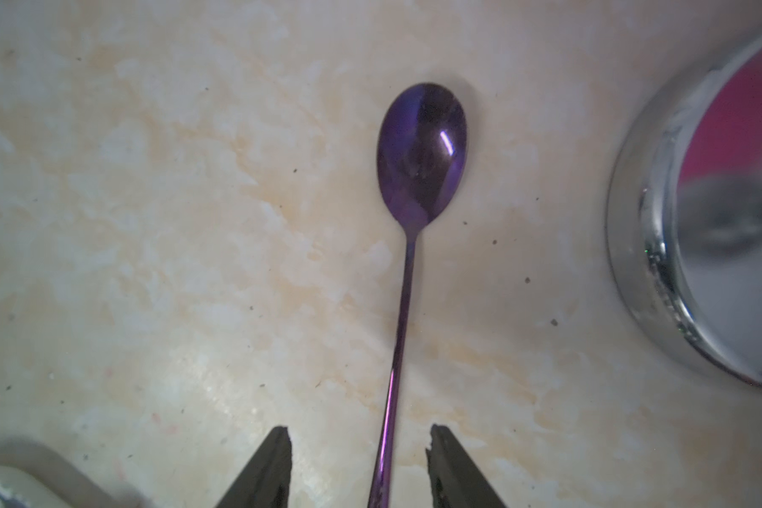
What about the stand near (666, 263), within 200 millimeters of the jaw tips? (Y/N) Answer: Y
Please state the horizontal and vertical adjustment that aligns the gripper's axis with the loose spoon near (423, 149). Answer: Right: 2.1 centimeters, up: 7.2 centimeters
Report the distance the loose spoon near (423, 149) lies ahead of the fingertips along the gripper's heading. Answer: 7.6 centimeters
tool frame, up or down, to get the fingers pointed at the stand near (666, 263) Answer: Up
